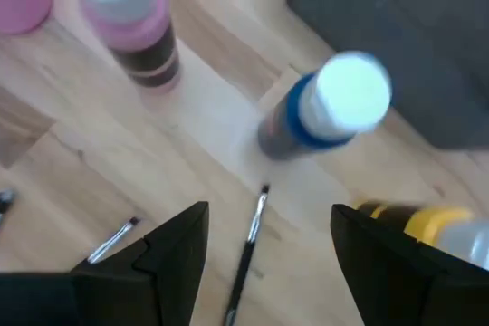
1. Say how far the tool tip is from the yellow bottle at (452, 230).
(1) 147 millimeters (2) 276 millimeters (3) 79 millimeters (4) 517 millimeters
3
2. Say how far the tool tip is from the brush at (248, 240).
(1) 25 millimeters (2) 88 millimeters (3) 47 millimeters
2
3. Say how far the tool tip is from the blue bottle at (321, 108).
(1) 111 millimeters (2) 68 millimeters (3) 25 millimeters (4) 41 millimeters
4
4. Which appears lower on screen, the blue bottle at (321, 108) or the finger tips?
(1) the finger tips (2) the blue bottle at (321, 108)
1
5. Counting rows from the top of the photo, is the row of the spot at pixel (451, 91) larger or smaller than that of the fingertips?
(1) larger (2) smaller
2
